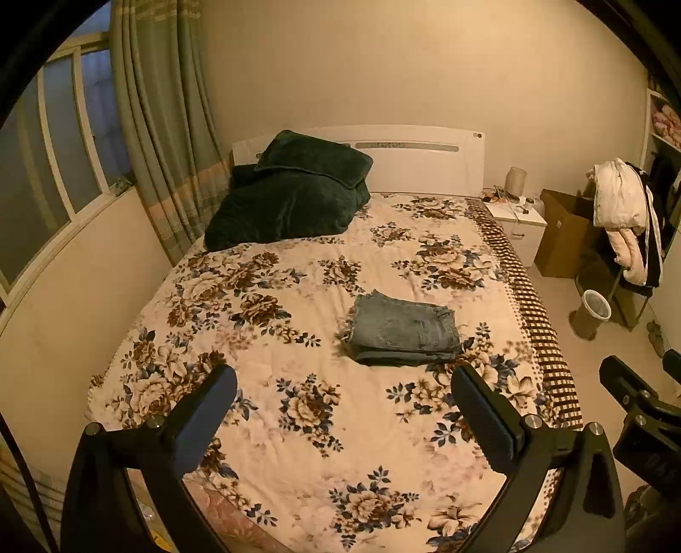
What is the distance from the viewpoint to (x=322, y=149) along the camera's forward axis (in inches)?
56.25

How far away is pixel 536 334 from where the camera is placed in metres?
0.723

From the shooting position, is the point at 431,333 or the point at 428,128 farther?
the point at 428,128

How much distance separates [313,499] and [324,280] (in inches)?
31.03

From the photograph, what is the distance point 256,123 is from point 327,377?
175.3cm

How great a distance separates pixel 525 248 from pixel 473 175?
25.52 inches

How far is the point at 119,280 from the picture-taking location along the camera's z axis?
1013 millimetres

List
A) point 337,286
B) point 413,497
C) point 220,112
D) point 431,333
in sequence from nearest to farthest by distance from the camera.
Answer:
point 413,497
point 431,333
point 337,286
point 220,112

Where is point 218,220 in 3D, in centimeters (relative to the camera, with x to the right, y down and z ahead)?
(-68.7, -37.3, 130.3)

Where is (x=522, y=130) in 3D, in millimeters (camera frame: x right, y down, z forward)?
(1268, -1108, 1253)

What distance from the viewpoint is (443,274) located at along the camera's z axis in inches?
40.03

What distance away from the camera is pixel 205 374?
2.443ft

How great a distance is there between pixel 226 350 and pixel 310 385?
33.3 centimetres

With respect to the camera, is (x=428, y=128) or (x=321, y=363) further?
(x=428, y=128)

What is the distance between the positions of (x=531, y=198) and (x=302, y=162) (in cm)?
174.2

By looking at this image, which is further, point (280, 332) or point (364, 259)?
point (364, 259)

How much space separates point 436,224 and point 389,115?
808 mm

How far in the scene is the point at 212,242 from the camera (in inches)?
50.28

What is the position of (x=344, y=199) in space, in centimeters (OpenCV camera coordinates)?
(1.3, -47.1, 132.9)

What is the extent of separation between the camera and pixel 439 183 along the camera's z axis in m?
1.597

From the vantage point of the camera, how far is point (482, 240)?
3.865 feet

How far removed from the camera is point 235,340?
84.7cm

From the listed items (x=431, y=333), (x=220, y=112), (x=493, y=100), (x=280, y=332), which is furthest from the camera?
(x=220, y=112)
